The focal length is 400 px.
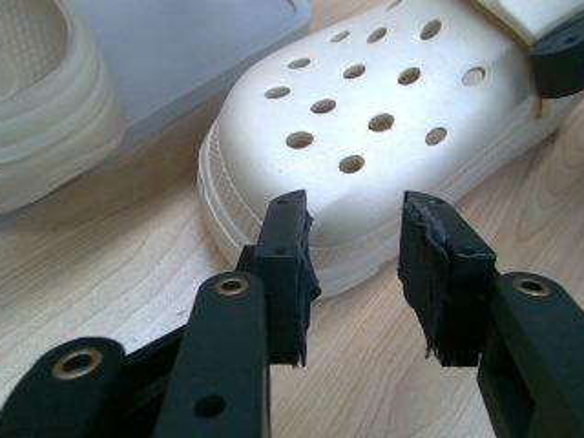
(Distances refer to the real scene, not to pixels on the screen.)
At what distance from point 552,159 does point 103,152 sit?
25.3 centimetres

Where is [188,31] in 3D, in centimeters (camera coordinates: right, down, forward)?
(-5.8, -10.5, 22.6)

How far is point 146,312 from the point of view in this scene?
162mm

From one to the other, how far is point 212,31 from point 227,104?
0.116 metres

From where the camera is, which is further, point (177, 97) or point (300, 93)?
point (177, 97)

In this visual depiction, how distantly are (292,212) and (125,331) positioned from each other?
104mm

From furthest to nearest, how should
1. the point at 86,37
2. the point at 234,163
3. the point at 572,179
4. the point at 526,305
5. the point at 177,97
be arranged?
the point at 572,179, the point at 177,97, the point at 86,37, the point at 234,163, the point at 526,305

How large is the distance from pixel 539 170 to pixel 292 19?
0.584 ft

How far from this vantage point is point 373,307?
177mm

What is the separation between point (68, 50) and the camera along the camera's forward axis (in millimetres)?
136

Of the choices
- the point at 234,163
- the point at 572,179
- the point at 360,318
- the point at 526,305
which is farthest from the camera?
the point at 572,179

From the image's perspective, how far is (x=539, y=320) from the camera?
5.9 cm

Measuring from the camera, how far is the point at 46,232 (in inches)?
6.74

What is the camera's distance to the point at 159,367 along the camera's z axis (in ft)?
0.220

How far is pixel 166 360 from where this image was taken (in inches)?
2.67

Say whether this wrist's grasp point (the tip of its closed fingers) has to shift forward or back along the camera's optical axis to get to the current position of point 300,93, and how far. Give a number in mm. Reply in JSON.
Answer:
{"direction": "forward", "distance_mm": 26}

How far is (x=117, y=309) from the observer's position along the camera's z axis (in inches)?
6.34

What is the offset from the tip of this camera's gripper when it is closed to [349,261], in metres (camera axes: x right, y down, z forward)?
(0.004, 0.013, 0.030)

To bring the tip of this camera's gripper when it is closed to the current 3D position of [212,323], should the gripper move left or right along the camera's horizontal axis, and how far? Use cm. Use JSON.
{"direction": "left", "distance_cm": 2.9}

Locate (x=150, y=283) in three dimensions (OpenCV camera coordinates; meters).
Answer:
(-0.058, 0.027, 0.168)

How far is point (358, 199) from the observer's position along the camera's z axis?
0.117 metres

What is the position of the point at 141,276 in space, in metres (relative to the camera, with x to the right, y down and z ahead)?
(-0.062, 0.024, 0.168)

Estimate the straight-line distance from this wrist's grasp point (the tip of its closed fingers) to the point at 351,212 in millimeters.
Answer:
8

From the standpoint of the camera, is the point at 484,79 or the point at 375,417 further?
the point at 375,417

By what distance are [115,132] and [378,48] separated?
112 millimetres

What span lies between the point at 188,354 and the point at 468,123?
12.1cm

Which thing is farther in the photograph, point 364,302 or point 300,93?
point 364,302
